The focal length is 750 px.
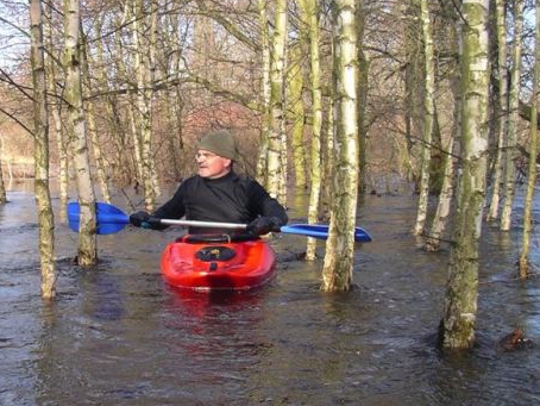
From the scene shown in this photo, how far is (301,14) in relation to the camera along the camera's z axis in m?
19.0

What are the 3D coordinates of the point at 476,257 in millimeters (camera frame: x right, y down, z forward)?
(1474, 395, 5546)

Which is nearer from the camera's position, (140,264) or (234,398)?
(234,398)

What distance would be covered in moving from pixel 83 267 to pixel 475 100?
613 cm

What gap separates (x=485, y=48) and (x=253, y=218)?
4.03m

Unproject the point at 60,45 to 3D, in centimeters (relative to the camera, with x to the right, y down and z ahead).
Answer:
(-571, -428, 1989)

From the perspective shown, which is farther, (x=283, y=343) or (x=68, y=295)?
(x=68, y=295)

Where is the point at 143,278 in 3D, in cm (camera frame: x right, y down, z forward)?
(-160, 95, 932)

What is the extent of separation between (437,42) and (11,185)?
2208cm

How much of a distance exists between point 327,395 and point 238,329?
1951mm

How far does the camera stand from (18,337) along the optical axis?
627cm

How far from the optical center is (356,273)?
9.93 m

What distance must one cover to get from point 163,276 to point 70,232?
21.8 ft

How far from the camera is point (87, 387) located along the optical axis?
5021mm

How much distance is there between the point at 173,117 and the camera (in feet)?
81.9

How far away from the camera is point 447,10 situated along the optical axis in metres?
15.9

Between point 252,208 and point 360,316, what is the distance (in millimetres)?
2060

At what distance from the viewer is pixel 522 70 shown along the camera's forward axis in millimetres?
17462

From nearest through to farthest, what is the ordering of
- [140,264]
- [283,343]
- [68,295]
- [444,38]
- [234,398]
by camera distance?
1. [234,398]
2. [283,343]
3. [68,295]
4. [140,264]
5. [444,38]

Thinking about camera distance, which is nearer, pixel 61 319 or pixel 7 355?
pixel 7 355

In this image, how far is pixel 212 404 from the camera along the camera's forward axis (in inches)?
188

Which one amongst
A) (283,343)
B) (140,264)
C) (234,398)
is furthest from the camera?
(140,264)

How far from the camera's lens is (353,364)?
5752 millimetres
